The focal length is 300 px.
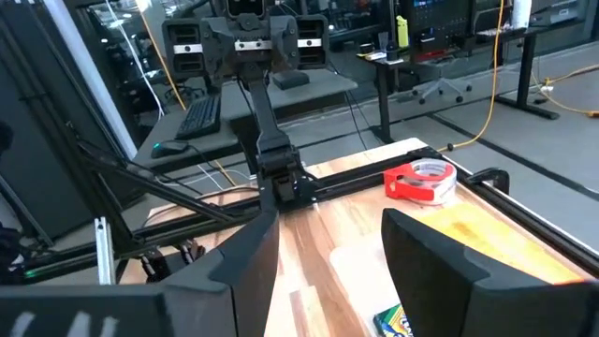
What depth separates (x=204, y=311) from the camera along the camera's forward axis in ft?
0.147

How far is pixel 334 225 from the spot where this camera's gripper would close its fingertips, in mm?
512

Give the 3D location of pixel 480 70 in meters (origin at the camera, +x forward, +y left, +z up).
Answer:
(3.768, -2.197, 1.225)

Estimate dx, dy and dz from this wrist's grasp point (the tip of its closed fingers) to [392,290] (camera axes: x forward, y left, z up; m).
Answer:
(0.338, -0.119, -0.163)

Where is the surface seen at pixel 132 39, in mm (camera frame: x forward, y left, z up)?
(3199, 1844, 1371)

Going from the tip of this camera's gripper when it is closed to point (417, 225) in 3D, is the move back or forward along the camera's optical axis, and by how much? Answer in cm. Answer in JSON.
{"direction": "back", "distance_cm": 1.9}

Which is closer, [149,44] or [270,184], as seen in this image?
[270,184]

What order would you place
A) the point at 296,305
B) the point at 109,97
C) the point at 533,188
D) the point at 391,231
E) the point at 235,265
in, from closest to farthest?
the point at 235,265 < the point at 391,231 < the point at 296,305 < the point at 533,188 < the point at 109,97

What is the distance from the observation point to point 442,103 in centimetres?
336.6

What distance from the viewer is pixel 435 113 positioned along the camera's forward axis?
3.147 meters

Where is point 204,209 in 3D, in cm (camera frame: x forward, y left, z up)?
(64.4, 21.5, -8.7)

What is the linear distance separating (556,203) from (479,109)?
160.0 centimetres

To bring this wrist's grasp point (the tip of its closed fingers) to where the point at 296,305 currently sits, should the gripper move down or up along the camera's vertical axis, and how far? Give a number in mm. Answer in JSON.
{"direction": "down", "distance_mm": 191}

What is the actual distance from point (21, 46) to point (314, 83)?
81.4 centimetres

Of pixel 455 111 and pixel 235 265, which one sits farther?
pixel 455 111

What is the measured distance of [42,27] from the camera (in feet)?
7.882

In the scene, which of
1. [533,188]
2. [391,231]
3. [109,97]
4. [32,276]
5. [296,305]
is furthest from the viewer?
[109,97]

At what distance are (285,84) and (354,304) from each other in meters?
0.848

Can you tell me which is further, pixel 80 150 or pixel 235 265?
pixel 80 150

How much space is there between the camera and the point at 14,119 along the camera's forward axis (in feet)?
7.404

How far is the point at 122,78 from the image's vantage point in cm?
331.4

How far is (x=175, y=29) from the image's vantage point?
1.119ft

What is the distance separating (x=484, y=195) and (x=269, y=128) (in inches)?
17.30

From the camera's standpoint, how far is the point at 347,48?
11.329ft

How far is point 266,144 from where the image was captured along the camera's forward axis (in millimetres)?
629

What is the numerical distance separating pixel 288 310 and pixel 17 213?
2.843m

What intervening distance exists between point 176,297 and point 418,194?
61.1 centimetres
